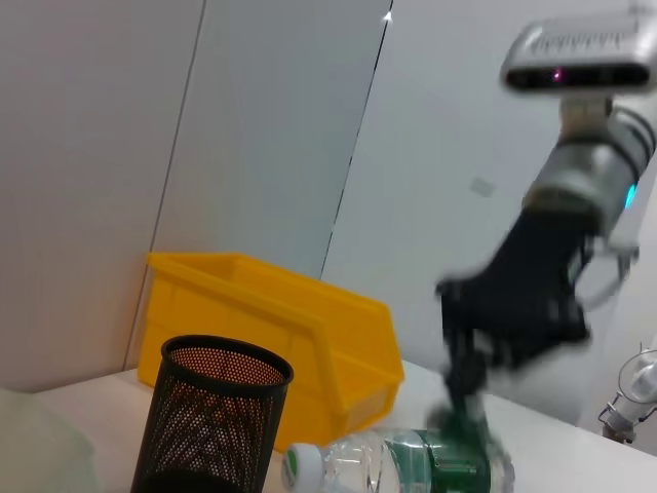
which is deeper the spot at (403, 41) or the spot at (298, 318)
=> the spot at (403, 41)
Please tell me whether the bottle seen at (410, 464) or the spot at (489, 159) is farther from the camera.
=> the spot at (489, 159)
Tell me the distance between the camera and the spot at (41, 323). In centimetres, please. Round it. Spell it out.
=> forty-nine centimetres
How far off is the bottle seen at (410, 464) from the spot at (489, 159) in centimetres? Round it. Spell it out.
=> fifty-three centimetres
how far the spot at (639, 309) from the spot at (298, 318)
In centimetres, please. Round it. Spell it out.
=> two hundred fourteen centimetres
